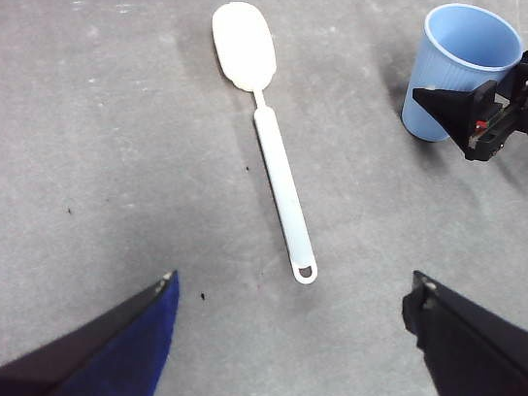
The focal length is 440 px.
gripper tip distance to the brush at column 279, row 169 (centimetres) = 25.5
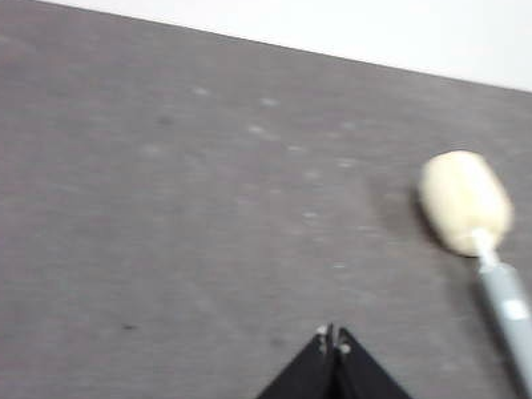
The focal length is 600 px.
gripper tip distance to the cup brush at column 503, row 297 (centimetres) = 25.3
